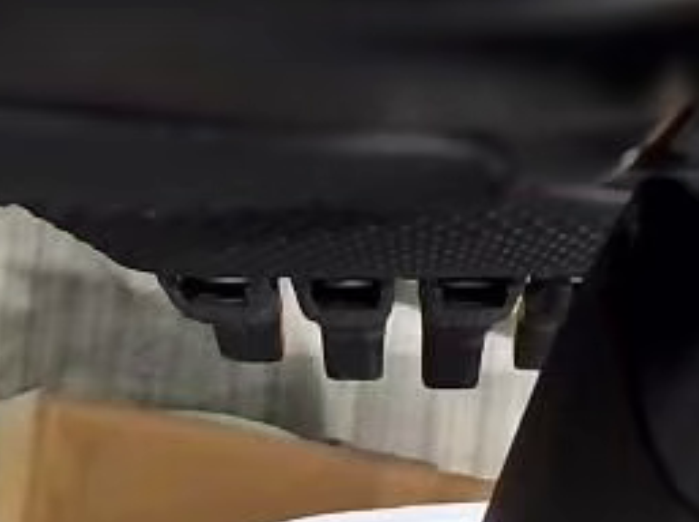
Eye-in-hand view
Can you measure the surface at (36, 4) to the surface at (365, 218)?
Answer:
About 45 millimetres
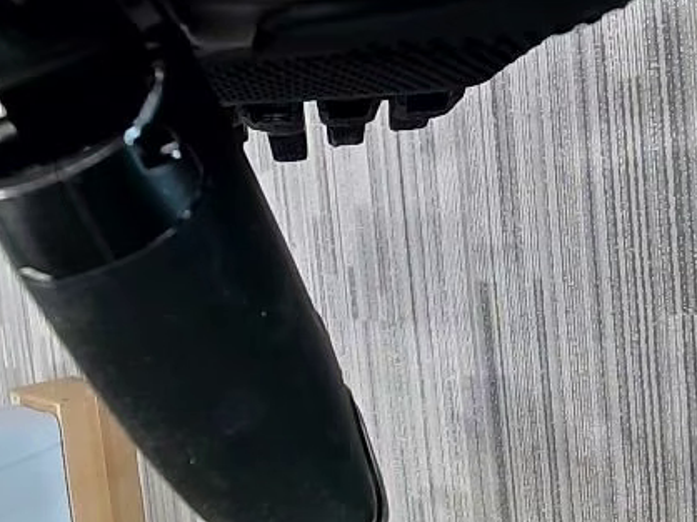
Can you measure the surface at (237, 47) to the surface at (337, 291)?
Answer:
About 794 millimetres
